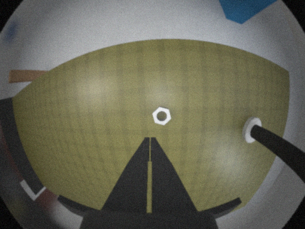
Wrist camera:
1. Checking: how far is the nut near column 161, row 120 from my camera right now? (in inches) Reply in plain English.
Along the camera's viewing axis, the nut near column 161, row 120 is 10.1 in out.
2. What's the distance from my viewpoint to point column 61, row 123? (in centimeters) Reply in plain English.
From where the picture was taken, point column 61, row 123 is about 30.3 cm away.
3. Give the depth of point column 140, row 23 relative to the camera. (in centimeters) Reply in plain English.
Point column 140, row 23 has a depth from the camera of 99.5 cm.
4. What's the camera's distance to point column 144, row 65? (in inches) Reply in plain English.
Looking through the camera, point column 144, row 65 is about 9.6 in away.
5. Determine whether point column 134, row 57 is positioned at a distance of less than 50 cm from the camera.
Yes.
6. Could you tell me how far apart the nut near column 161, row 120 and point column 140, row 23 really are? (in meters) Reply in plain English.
Point column 140, row 23 lies at a distance from the nut near column 161, row 120 of about 1.367 m.
